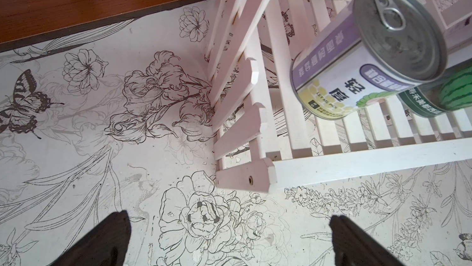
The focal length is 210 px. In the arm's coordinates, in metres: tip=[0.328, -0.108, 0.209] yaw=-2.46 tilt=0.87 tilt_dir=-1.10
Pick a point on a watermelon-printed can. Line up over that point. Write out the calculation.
Watermelon-printed can: pixel (451, 93)
Spot straight below the gripper: (193, 205)
Offset right in the picture ≈ 0.217 m
Offset up in the picture ≈ 0.092 m
Picture right, in the arm's axes = (cos(yaw), sin(yaw)) = (cos(-2.46), sin(-2.46)) = (-0.777, -0.630)
Picture up, in the arm's axes = (-sin(yaw), cos(yaw)) = (0.630, -0.777)
Move = offset right × picture right + offset up × picture up = 0.217 × (-0.777, -0.630) + 0.092 × (0.630, -0.777) = (-0.111, -0.208) m
New position = tip + move = (0.328, -0.108) + (-0.111, -0.208) = (0.217, -0.316) m
Length of the move = √((-0.111)² + (-0.208)²) = 0.236 m
Lined up to begin with (within 0.02 m)? 0.236 ≥ 0.02, so no
